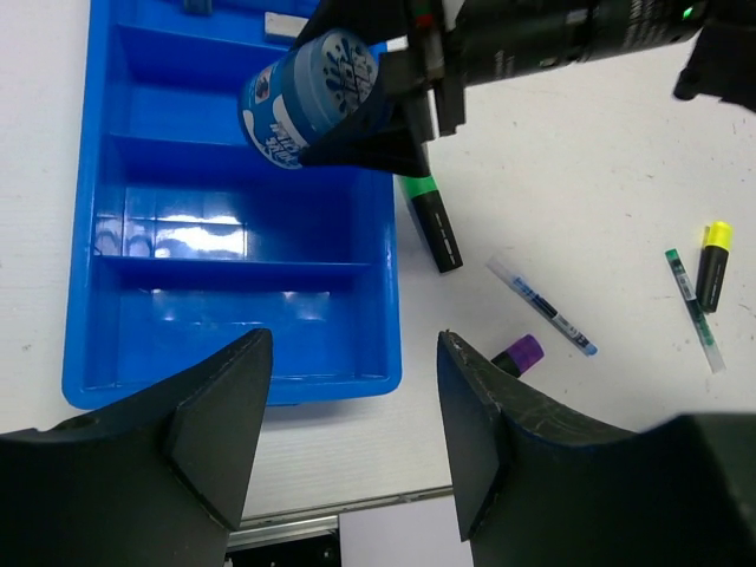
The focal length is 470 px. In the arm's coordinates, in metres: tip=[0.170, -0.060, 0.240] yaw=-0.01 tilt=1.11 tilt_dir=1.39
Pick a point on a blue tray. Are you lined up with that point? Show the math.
Blue tray: pixel (206, 245)
Where the gripper would land, going straight down: (268, 364)
Gap right in the image ~ -0.053 m
Gap up in the image ~ 0.091 m
Image right, in the arm's axes = (cos(yaw), sin(yaw)) = (cos(-0.01), sin(-0.01)) = (1.000, -0.010)
Image up, in the arm's axes = (-sin(yaw), cos(yaw)) = (0.010, 1.000)
Move = gap right * image right + gap up * image up = -0.053 * (1.000, -0.010) + 0.091 * (0.010, 1.000) = (-0.052, 0.092) m
Target = tip + move = (0.170, -0.060) + (-0.052, 0.092) = (0.118, 0.032) m
Distance to move = sqrt((-0.052)**2 + 0.092**2) = 0.106 m
Lined up (within 0.02 m)? 0.106 >= 0.02, so no
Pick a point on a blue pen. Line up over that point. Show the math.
Blue pen: pixel (515, 282)
Where the gripper would land, going straight down: (268, 364)
Gap right in the image ~ 0.226 m
Gap up in the image ~ 0.080 m
Image right, in the arm's axes = (cos(yaw), sin(yaw)) = (cos(-0.01), sin(-0.01)) = (1.000, -0.010)
Image up, in the arm's axes = (-sin(yaw), cos(yaw)) = (0.010, 1.000)
Move = gap right * image right + gap up * image up = 0.226 * (1.000, -0.010) + 0.080 * (0.010, 1.000) = (0.227, 0.078) m
Target = tip + move = (0.170, -0.060) + (0.227, 0.078) = (0.397, 0.018) m
Distance to move = sqrt(0.227**2 + 0.078**2) = 0.240 m
Lined up before moving (within 0.02 m)? 0.240 >= 0.02, so no
